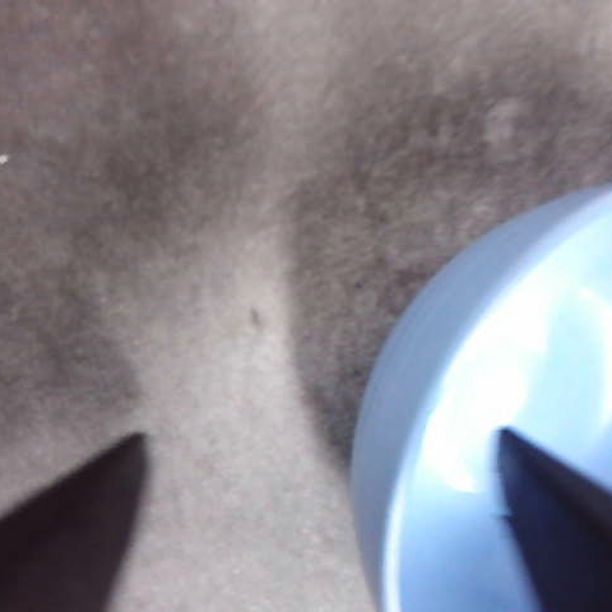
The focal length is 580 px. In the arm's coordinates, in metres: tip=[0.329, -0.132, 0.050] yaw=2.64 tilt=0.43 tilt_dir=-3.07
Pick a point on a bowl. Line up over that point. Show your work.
Bowl: pixel (568, 383)
Going straight down, the gripper lands at: (327, 445)
Gap right in the picture: about 0.080 m
Gap up in the picture: about 0.002 m
Picture right, in the arm's axes = (cos(yaw), sin(yaw)) = (cos(2.64), sin(2.64)) = (-0.877, 0.481)
Picture up, in the arm's axes = (-sin(yaw), cos(yaw)) = (-0.481, -0.877)
Move = gap right * picture right + gap up * picture up = 0.080 * (-0.877, 0.481) + 0.002 * (-0.481, -0.877) = (-0.071, 0.037) m
New position = tip + move = (0.329, -0.132) + (-0.071, 0.037) = (0.258, -0.095) m
Length of the move = sqrt((-0.071)^2 + 0.037^2) = 0.080 m
Already lined up (within 0.02 m)? 0.080 >= 0.02, so no
